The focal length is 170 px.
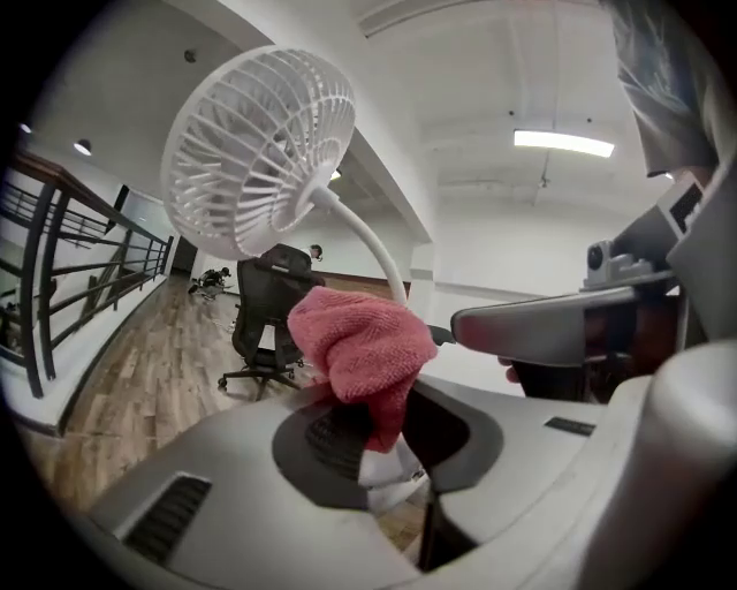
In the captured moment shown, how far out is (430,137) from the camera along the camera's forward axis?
187.1 cm

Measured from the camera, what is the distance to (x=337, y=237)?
422.5cm

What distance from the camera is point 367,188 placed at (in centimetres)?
310.8

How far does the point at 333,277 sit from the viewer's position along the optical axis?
13.525ft

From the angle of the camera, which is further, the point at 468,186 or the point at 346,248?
the point at 346,248

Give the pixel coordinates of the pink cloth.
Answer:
(356, 350)

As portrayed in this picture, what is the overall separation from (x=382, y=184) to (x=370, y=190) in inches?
68.07

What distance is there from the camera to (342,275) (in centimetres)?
398.7

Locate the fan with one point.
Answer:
[259, 149]

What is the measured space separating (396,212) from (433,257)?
4.853 feet

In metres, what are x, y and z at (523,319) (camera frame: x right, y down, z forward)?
(0.064, 0.015, 0.065)

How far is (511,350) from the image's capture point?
0.068 m

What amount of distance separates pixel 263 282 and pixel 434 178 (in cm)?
288.8

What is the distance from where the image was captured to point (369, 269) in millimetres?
3619

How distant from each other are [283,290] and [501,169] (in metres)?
3.190

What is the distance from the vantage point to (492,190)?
2366 mm

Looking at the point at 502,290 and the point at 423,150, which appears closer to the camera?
the point at 423,150

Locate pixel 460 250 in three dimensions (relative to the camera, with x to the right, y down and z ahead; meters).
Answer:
(1.288, -0.607, 2.711)

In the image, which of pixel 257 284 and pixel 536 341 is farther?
pixel 257 284
